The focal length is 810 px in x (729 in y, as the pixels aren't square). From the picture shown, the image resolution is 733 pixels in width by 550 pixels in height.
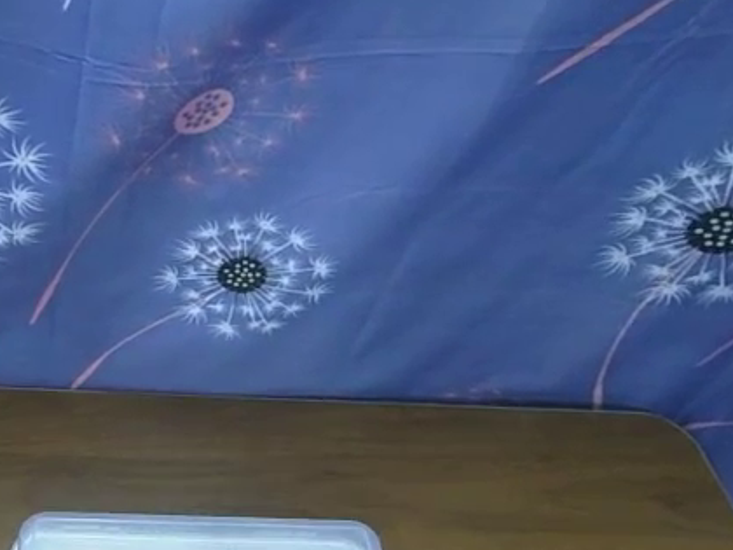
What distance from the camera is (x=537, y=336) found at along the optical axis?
86.0cm

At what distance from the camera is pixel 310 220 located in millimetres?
656

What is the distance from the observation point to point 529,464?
2.743 ft

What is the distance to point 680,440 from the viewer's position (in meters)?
0.927

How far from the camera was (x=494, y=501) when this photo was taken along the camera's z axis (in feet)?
2.555

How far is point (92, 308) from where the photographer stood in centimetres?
68.1

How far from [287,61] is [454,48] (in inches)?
4.11

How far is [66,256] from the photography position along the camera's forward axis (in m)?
0.611

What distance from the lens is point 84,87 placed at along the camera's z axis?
497mm

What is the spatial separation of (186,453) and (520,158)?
0.390 metres

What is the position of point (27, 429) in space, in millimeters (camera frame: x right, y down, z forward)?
(-311, 161, 710)

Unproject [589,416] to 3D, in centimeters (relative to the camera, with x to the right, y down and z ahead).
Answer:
(21.8, 16.3, 93.2)

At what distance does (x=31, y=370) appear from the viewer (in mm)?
728

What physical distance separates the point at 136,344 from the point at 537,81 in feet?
1.282

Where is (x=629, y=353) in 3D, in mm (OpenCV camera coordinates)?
(239, 86, 888)
